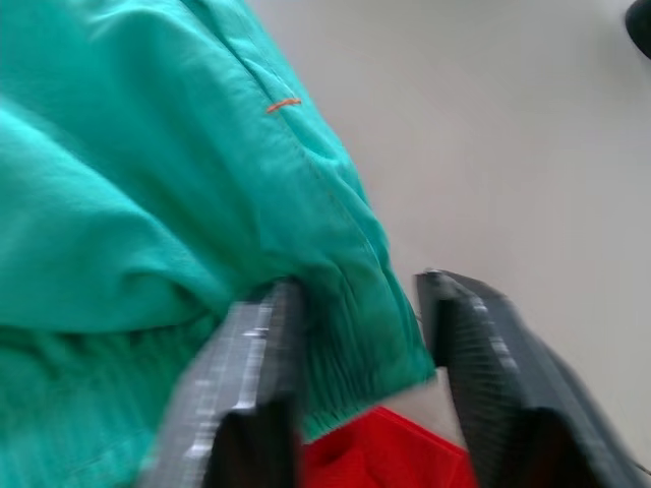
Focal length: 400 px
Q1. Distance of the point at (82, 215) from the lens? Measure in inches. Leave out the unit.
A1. 3.1

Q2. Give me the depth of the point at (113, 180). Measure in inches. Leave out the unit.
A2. 3.6

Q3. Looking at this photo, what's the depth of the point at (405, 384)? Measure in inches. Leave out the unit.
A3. 3.5

